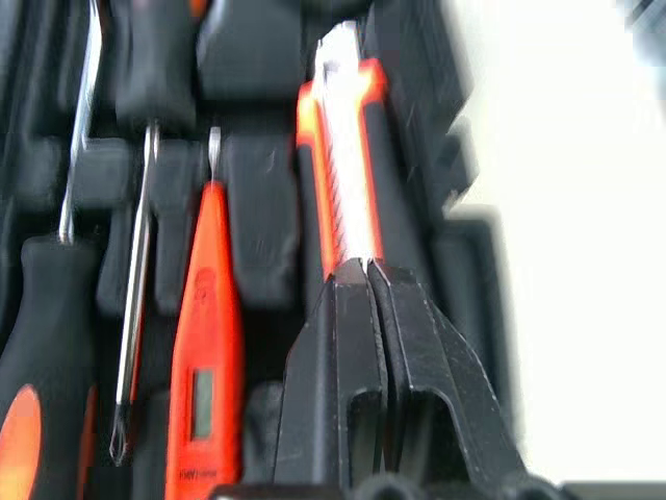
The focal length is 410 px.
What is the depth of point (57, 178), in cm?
11.8
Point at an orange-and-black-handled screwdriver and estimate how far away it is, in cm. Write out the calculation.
Location: (206, 370)
Endpoints: (180, 313), (239, 315)
Span in the image = sqrt((239 - 180)^2 + (315 - 313)^2) = 59 px
True span ≈ 1.5 cm
Distance = focal length * true span / span in the image = 410 * 1.5 / 59 = 10.4 cm
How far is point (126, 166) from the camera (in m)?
0.118
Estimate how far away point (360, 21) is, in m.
0.143
